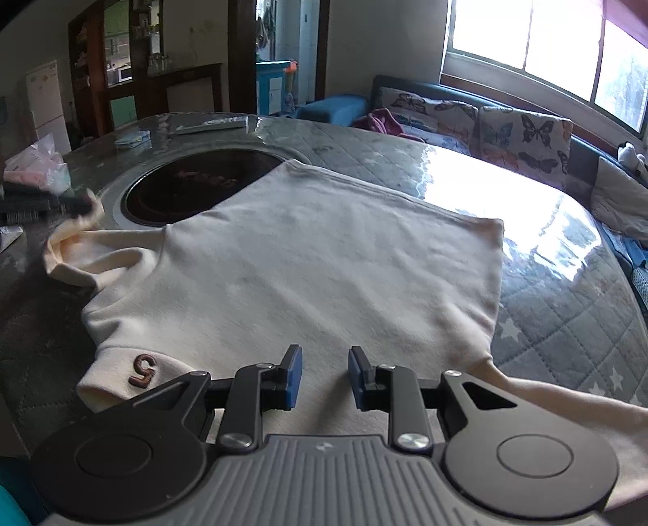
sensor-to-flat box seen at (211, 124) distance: 545 millimetres.
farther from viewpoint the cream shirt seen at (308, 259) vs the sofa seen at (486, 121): The sofa.
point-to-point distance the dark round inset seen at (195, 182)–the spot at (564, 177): 1927 millimetres.
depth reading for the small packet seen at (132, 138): 498 millimetres.
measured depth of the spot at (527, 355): 186 millimetres.
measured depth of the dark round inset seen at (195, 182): 366 millimetres.
